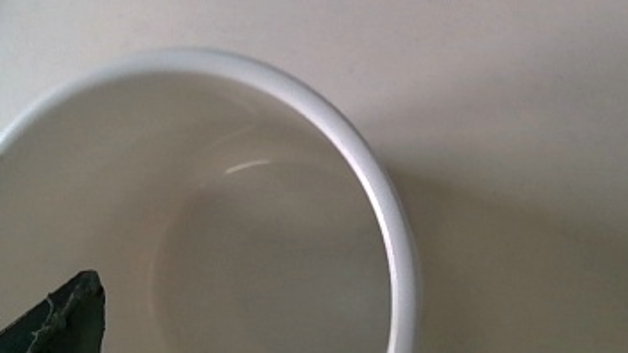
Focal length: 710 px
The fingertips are 4.1 inches off the counter.
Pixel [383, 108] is 0.0 inches above the counter.
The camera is 8.1 inches above the counter.
